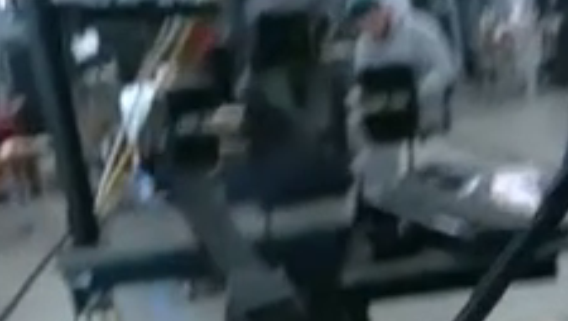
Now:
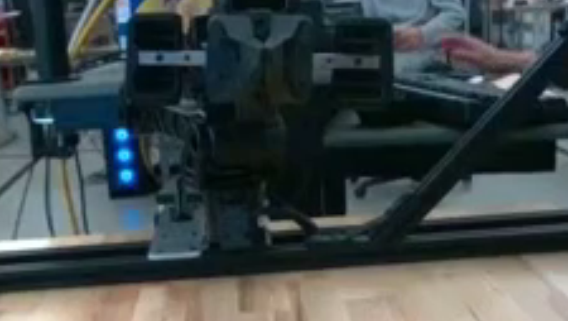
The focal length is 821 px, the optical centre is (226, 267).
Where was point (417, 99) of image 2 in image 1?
[422, 230]
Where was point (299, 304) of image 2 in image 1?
out of view
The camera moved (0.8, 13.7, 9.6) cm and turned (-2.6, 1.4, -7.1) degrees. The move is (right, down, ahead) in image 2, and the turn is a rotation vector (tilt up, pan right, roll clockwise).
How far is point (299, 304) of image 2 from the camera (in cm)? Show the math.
Same point in image 1: out of view, so can't triangulate
Depth by eye ≈ 65.2 cm
